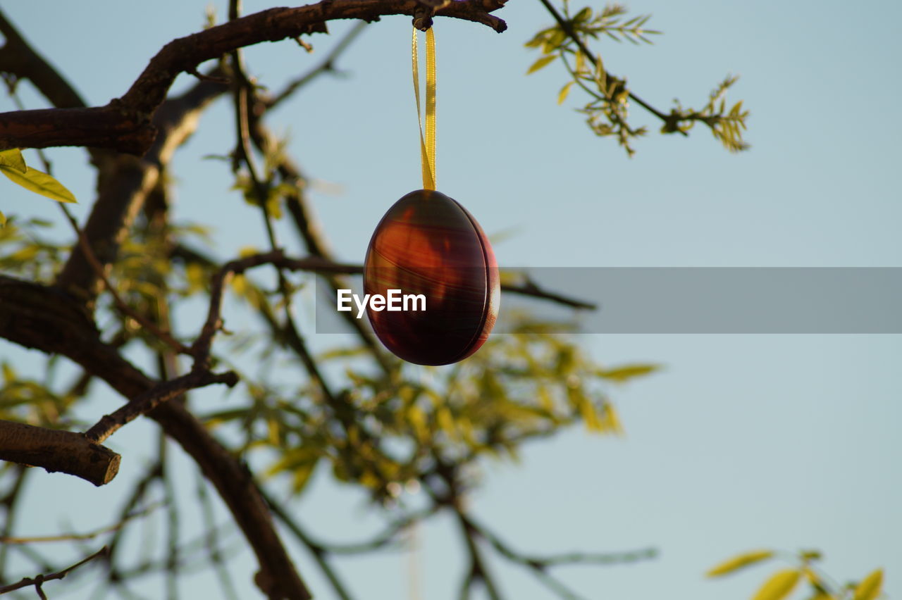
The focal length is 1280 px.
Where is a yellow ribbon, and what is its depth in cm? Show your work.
Location: (430, 110)
Opposite edges: (427, 31), (428, 187)
Span in pixels = sqrt((428 - 427)**2 + (187 - 31)**2) = 156 px
Physical span ~ 5.4 cm
Depth = focal length * physical span / span in pixels = 1280 * 5.4 / 156 = 44.3 cm
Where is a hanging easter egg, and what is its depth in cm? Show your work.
Location: (430, 279)
Opposite edges: (421, 189), (441, 364)
Span in pixels = sqrt((441 - 421)**2 + (364 - 189)**2) = 176 px
Physical span ~ 6.0 cm
Depth = focal length * physical span / span in pixels = 1280 * 6.0 / 176 = 43.6 cm
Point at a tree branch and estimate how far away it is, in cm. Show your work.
Location: (155, 401)
Opposite edges: (84, 433), (232, 372)
Span in pixels = sqrt((232 - 84)**2 + (433 - 372)**2) = 160 px
Physical span ~ 5.3 cm
Depth = focal length * physical span / span in pixels = 1280 * 5.3 / 160 = 42.4 cm
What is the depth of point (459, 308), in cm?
43.3
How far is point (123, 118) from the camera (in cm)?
43.5
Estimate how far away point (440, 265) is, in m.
0.434
